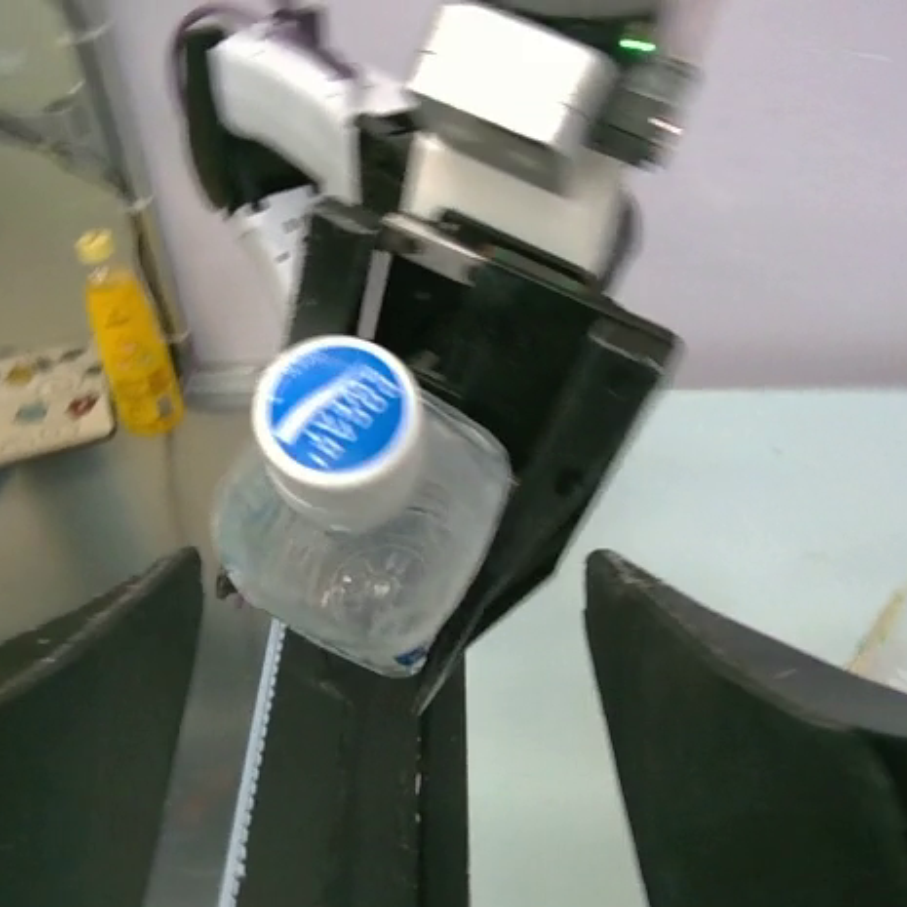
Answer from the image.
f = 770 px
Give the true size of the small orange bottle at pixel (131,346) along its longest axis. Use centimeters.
Around 22.5 centimeters, longest side.
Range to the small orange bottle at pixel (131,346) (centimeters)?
The depth is 77.0 centimeters.
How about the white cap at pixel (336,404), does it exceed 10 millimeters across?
Yes.
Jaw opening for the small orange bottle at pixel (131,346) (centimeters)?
6.6 centimeters or so.
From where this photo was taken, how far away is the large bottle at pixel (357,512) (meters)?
I'd estimate 0.143 meters.
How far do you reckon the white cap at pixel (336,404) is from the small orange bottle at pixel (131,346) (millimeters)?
I'd say 697 millimeters.
